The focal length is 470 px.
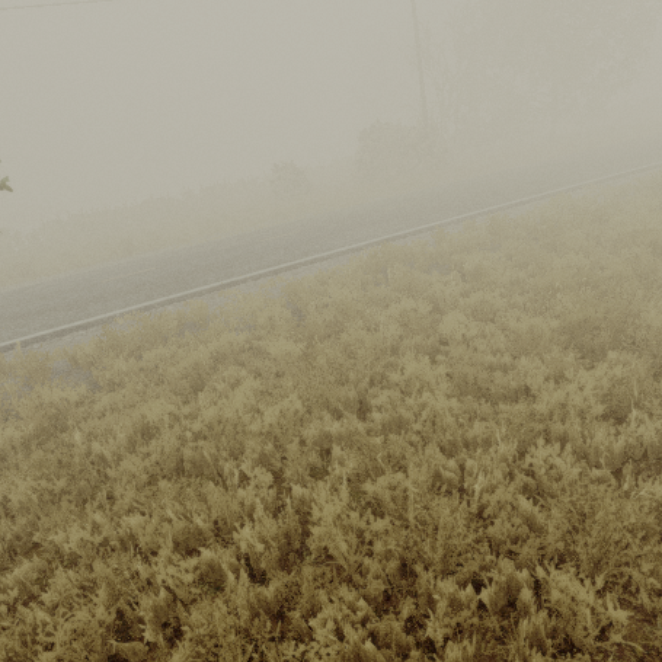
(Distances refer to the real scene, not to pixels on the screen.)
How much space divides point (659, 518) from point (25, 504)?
5659 mm

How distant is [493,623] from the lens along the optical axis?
313 centimetres

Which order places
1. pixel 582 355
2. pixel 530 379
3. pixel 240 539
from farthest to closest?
pixel 582 355 > pixel 530 379 > pixel 240 539

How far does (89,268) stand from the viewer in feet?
59.7

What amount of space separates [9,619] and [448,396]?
4657mm

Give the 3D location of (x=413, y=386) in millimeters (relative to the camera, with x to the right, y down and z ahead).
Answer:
(951, 641, 5362)

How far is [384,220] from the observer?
51.3ft

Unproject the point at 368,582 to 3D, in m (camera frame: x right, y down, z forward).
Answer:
(0.27, 1.79, 3.26)

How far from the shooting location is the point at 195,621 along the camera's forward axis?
10.3 ft

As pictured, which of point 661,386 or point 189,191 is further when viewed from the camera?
point 189,191

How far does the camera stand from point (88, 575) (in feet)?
11.4

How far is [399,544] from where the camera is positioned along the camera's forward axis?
143 inches

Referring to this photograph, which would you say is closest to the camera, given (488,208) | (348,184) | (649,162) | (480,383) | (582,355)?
(480,383)

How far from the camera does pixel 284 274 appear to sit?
12103 millimetres

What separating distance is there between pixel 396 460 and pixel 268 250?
1077cm

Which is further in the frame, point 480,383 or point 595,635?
point 480,383

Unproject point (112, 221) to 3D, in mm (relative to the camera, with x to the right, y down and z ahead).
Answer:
(-13318, -6629, 28334)

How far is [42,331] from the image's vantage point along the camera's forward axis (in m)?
10.4

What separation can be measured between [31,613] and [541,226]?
11.8 meters

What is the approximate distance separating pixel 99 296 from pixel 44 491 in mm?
8603

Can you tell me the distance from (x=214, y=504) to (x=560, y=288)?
6.05 metres

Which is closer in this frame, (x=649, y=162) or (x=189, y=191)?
(x=649, y=162)

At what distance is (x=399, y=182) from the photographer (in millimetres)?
24458
